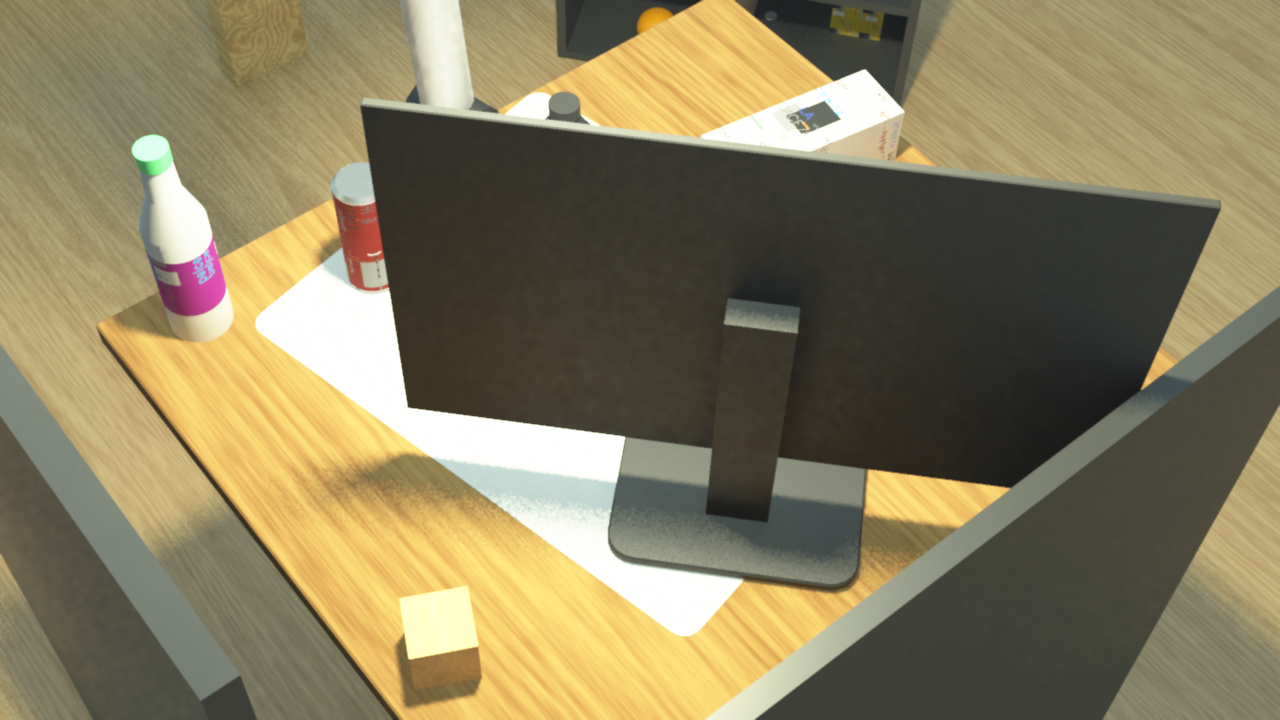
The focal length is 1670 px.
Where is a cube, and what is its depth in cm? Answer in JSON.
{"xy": [441, 638], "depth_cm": 134.0}
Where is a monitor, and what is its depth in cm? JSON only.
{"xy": [764, 318], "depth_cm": 125.6}
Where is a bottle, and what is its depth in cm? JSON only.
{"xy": [180, 248], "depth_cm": 147.8}
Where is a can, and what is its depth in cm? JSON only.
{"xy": [359, 227], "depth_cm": 154.2}
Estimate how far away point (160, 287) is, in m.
1.531
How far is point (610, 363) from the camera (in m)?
1.357
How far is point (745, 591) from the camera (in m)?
1.434
